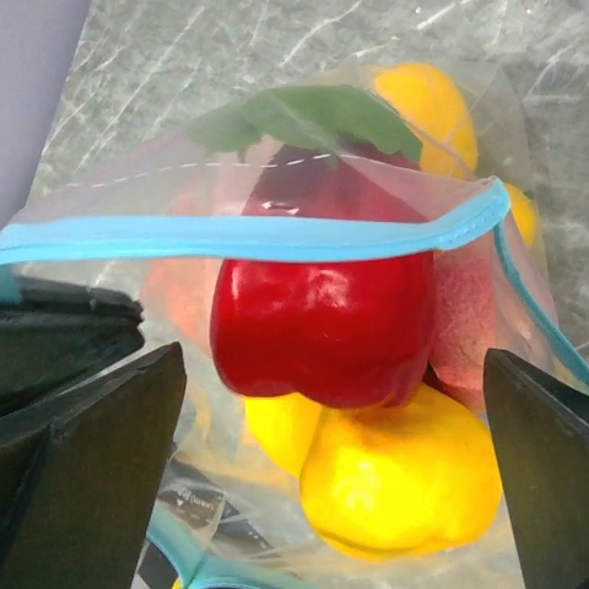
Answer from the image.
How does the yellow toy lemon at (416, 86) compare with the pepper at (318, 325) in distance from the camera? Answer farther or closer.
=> farther
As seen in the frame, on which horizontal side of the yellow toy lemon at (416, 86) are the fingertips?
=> left
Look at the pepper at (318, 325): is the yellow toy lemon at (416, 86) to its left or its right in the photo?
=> right
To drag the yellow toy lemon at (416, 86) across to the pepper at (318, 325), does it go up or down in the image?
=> down
